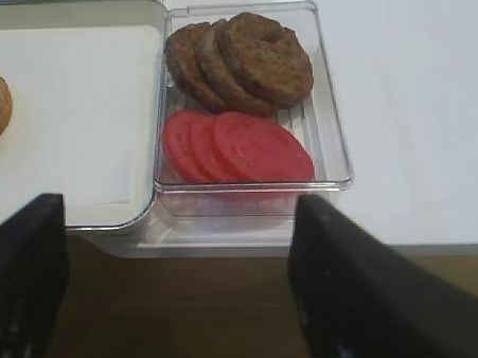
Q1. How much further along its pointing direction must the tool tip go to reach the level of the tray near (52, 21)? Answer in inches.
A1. 16.8in.

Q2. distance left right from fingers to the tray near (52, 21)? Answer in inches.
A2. Left 5.0in.

